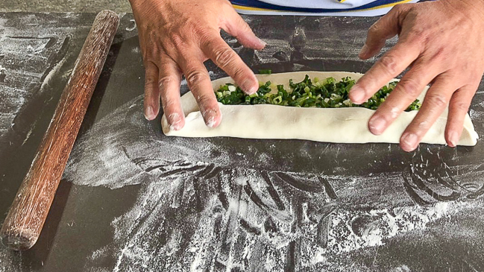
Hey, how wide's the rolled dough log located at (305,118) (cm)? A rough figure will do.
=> Approx. 7 centimeters
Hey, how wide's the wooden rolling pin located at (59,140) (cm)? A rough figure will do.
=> Approx. 3 centimeters
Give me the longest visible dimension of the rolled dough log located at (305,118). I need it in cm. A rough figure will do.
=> Approx. 32 centimeters
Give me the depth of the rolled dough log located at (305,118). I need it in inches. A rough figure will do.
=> Approx. 29 inches
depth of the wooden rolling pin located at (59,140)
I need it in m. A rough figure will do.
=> Approx. 0.68 meters
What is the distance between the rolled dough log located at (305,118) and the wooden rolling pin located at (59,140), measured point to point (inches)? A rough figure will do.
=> Approx. 10 inches
